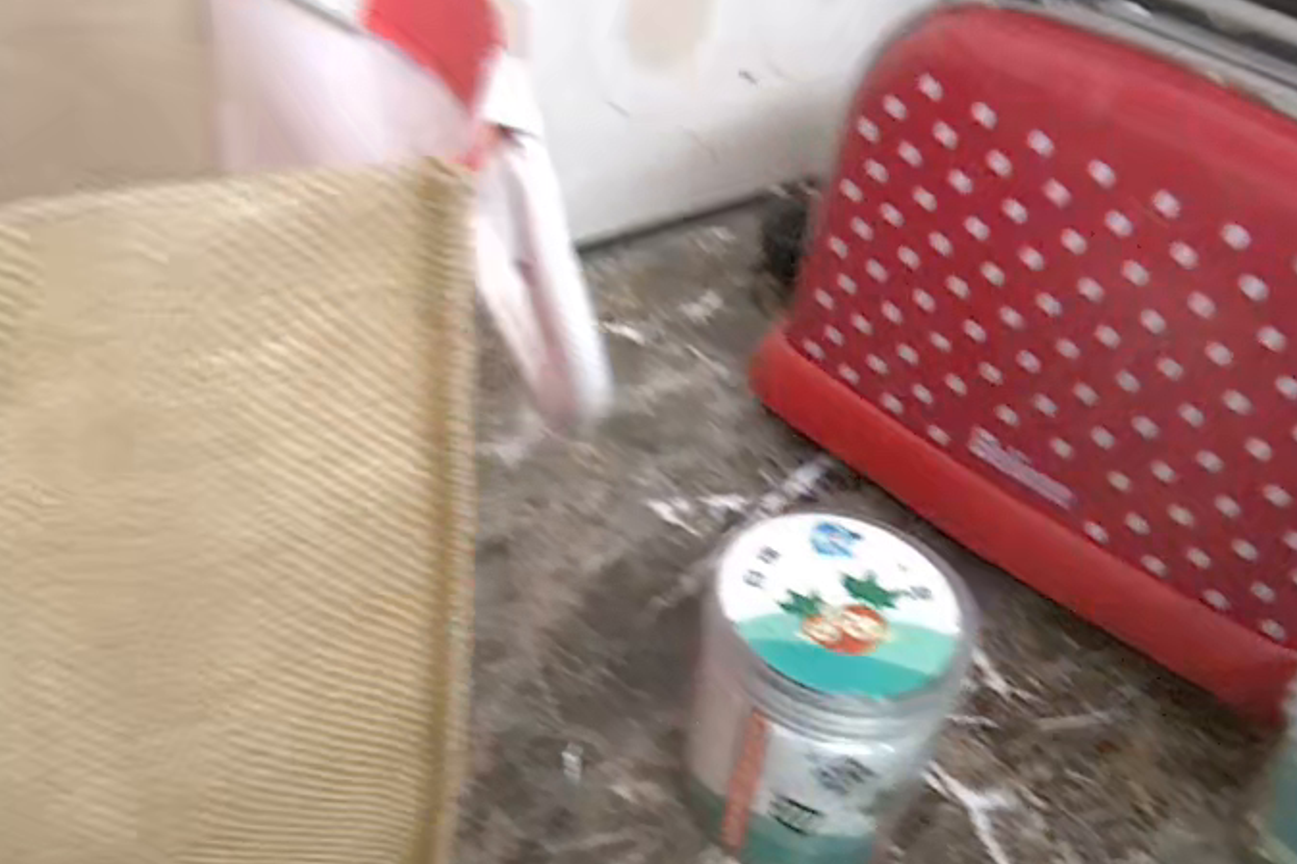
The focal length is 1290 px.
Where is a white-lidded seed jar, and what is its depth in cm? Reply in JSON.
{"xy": [843, 622], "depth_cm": 40.0}
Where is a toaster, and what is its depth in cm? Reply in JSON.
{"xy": [1203, 237], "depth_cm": 42.7}
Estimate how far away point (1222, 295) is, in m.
0.428
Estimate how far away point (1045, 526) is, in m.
0.513
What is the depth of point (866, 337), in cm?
54.1
